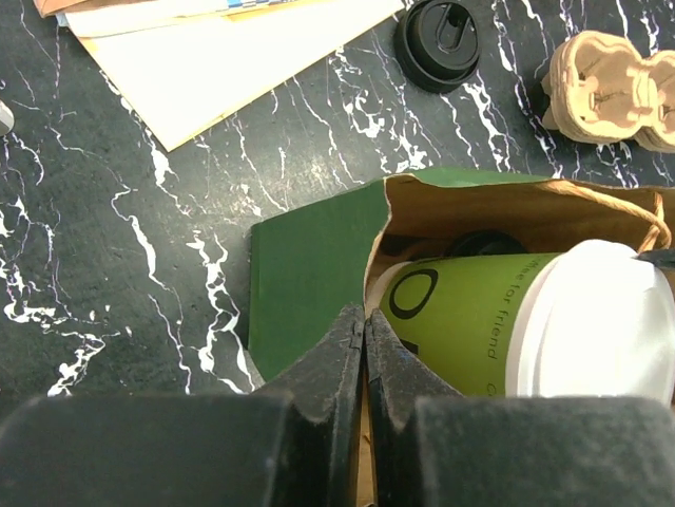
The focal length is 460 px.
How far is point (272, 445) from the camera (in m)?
0.032
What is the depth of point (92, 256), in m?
0.349
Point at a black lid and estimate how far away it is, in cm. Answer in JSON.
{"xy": [436, 36], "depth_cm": 43.0}
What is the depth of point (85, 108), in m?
0.350
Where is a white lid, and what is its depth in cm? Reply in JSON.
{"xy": [597, 321], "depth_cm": 14.8}
